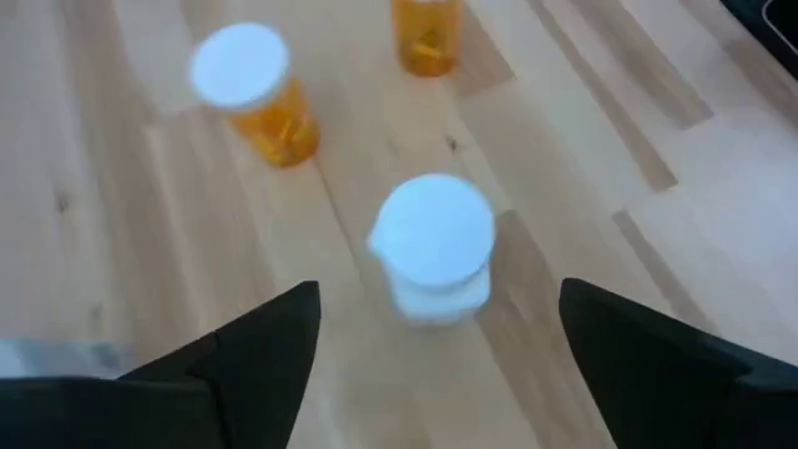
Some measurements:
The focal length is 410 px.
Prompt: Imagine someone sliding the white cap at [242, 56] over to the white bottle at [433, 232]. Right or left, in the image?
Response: right

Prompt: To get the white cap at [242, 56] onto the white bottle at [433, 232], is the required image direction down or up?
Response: down

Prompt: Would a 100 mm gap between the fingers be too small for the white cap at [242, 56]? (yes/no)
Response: no

